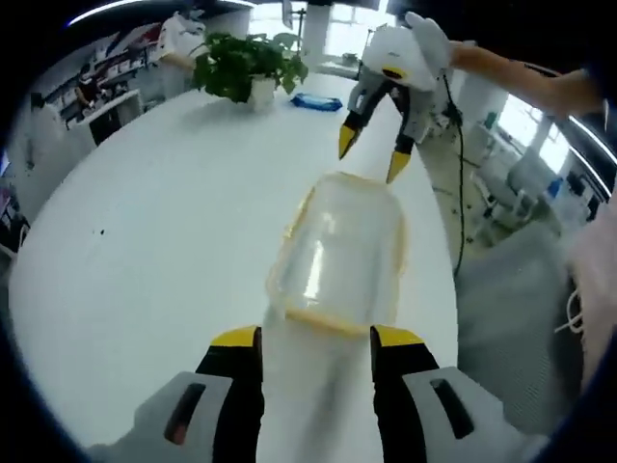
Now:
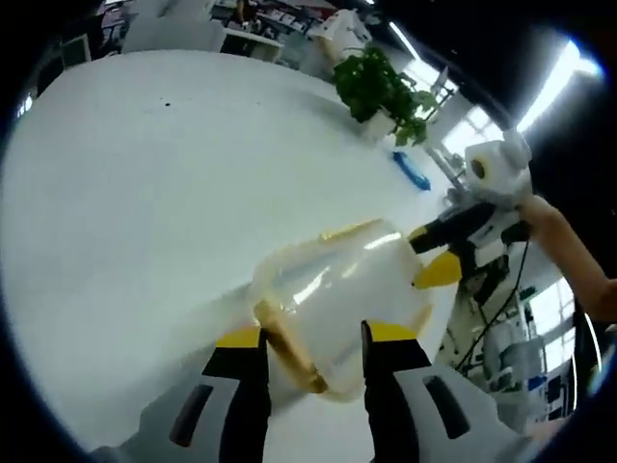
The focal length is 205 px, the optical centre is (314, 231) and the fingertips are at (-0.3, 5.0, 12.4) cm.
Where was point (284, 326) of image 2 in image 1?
[313, 317]
